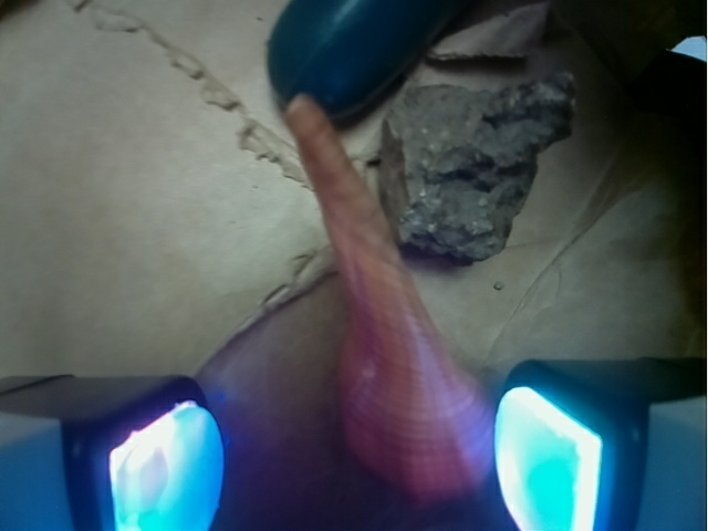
### Estimate how far from the lens the dark green case located at <354, 45> is. Measure in inches. Digits only.
2.6

### What's the distance from my viewpoint to the spot at <516, 344>? Measure in inches. Digits only.
3.3

### Could you estimate how far the spot at <319, 453> is from the camera? Measure in inches. Digits only.
3.3

### The spot at <73, 165> — depth? Measure in inches. Digits only.
3.1

### depth of the spot at <343, 29>
Measure in inches. Digits only.
2.6

